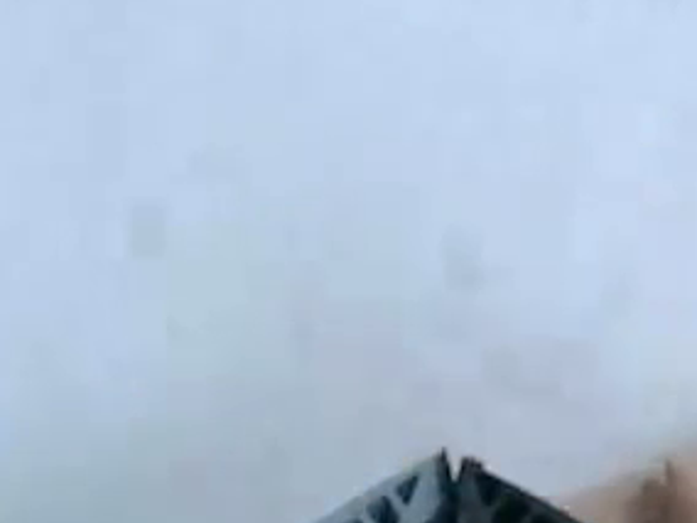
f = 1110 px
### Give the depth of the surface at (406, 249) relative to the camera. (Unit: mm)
160 mm.

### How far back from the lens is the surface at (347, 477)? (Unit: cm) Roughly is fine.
15 cm.

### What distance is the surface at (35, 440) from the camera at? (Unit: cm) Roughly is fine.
16 cm.

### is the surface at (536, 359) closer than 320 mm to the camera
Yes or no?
Yes.

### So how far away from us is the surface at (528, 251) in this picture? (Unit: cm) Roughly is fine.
16 cm.

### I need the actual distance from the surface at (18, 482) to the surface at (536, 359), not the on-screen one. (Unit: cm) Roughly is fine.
7 cm.

